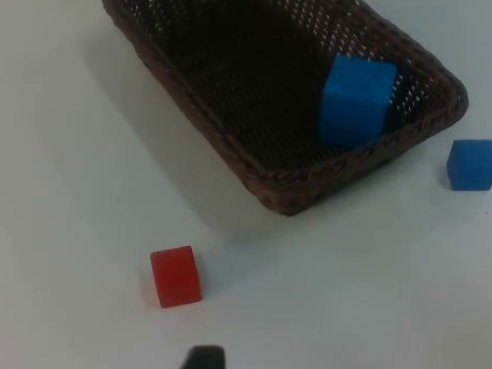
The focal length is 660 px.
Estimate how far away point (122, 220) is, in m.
0.51
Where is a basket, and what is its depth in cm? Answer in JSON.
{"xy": [240, 24], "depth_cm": 64.8}
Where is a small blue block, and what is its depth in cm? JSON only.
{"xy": [472, 163], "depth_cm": 50.0}
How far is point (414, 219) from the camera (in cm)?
50.1
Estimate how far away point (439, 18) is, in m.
0.67
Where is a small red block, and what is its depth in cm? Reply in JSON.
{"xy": [177, 282], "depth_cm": 43.4}
